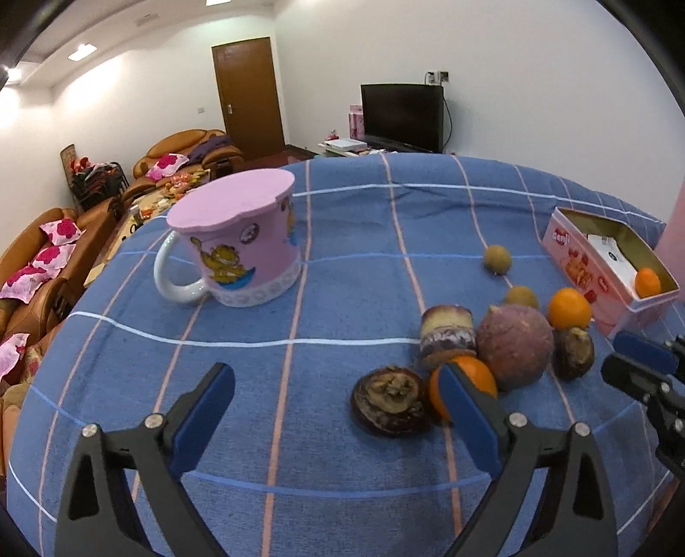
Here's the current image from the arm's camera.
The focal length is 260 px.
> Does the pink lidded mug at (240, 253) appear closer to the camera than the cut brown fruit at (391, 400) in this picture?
no
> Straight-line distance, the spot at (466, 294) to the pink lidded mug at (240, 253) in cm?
16.8
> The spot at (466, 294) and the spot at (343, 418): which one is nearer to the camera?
spot at (343, 418)
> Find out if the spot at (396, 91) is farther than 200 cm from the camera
no
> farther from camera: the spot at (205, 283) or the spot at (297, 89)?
spot at (297, 89)
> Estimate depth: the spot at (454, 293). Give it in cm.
18.8
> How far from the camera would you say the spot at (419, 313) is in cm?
17.6
